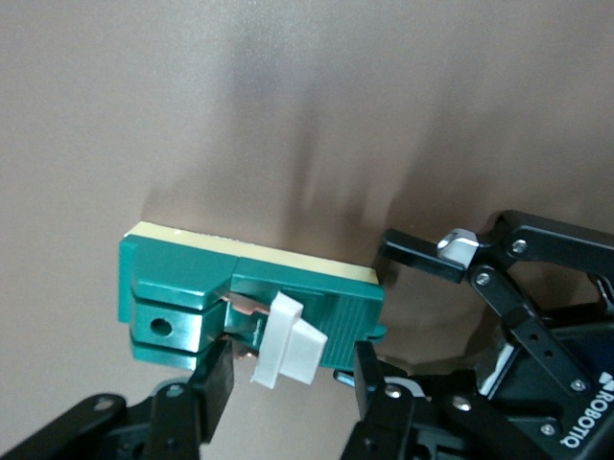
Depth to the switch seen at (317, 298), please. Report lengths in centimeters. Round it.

It's 16 centimeters away.

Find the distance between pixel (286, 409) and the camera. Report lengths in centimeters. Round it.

Somewhere near 22 centimeters.

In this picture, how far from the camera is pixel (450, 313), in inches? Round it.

8 inches from the camera.

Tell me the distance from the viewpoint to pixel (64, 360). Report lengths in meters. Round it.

Maybe 0.21 meters.

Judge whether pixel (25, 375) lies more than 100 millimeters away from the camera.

Yes.

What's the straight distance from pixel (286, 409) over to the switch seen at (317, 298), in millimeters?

Around 102 millimeters.

